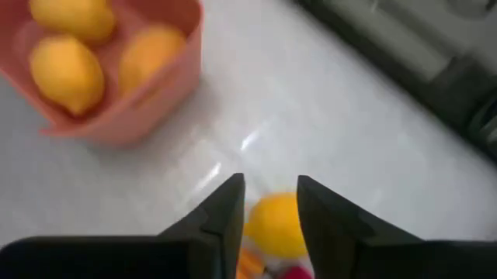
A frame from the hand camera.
Question: how far do I still have to push forward to be even with the yellow fruit located at <66, 70>
A rough figure will do. Tell me briefly.
Answer: About 0.11 metres, forward only.

Question: The yellow fruit located at <66, 70> - right of the hand or not? Write 1 for yes and 0 for no.
Answer: 0

Question: Tell me whether the yellow fruit located at <66, 70> is above or below the gripper axis in the wrist view, and how far. A rough figure will do. Tell me briefly.
Answer: Just 0.04 metres up.

